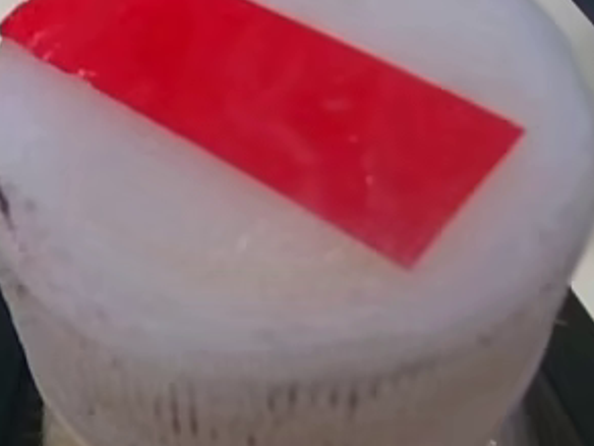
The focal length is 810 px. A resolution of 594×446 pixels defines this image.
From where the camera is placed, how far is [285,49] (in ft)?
0.19

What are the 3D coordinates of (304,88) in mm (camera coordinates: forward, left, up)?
(57, 0, 10)

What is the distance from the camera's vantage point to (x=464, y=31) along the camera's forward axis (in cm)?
6.1

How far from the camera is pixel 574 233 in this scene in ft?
0.20

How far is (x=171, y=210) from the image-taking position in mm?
54

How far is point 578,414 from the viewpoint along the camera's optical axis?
0.225ft

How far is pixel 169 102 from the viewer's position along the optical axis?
0.183 ft

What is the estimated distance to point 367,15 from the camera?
6.1 cm

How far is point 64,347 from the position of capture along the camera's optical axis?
0.184ft

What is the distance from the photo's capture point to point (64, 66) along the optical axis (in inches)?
2.25

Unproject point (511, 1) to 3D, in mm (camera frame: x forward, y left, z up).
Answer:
(65, -17, 17)

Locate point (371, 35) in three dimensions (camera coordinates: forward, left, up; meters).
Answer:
(0.060, -0.005, 0.014)

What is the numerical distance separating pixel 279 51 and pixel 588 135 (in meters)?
0.02
